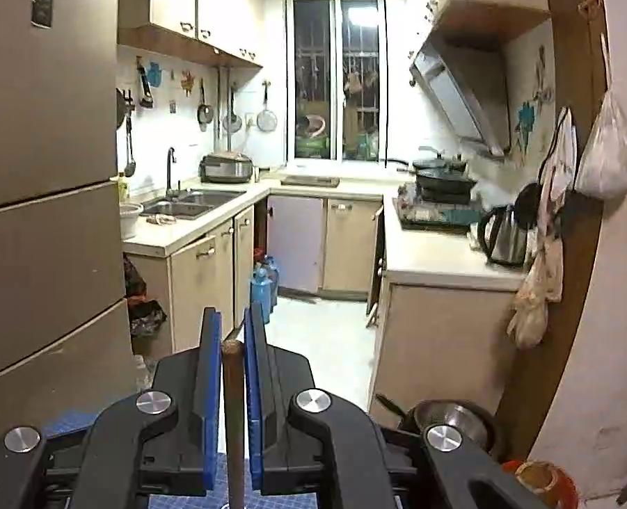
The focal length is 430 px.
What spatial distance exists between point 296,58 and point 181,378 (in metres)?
3.383

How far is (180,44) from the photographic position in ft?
6.460

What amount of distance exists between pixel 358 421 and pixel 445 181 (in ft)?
6.225

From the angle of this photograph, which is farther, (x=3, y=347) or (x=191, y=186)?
(x=191, y=186)

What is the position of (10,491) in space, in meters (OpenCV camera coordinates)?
(-0.045, 0.041, 0.048)

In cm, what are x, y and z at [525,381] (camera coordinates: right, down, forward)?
(74.7, 44.8, 131.6)

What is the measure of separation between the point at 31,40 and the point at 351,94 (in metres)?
2.792

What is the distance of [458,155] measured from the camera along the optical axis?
2729 millimetres

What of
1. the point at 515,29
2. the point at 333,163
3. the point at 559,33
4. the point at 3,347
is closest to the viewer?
the point at 3,347

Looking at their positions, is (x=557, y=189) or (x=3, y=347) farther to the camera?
(x=557, y=189)

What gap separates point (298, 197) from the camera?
286.5 cm

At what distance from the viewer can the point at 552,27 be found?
1068mm

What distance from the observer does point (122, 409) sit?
0.075m

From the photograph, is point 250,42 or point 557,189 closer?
point 557,189

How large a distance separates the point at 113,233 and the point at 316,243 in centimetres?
195.9

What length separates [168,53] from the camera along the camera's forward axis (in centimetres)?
221.6

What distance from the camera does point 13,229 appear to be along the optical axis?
710mm

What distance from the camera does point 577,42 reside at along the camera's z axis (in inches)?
36.58

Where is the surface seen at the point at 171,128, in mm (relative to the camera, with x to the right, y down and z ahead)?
(-872, -779, 2478)

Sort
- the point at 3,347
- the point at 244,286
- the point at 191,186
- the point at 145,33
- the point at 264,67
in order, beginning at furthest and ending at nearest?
the point at 264,67, the point at 191,186, the point at 244,286, the point at 145,33, the point at 3,347

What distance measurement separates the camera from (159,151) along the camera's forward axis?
237.4 centimetres

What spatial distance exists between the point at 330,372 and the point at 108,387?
1328 mm

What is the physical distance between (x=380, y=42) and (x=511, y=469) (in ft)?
9.622
